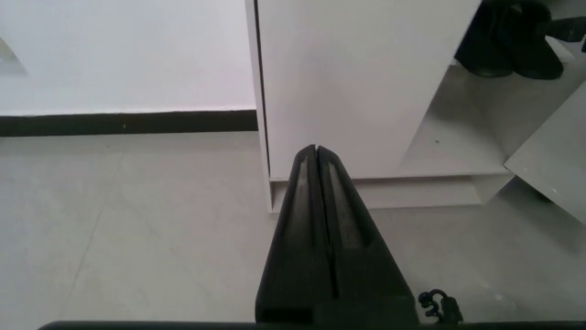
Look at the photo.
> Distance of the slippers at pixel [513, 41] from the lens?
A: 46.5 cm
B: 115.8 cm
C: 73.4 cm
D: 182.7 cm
A
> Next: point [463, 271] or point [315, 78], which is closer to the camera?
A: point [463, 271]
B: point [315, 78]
B
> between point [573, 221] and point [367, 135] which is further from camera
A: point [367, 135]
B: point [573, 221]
B
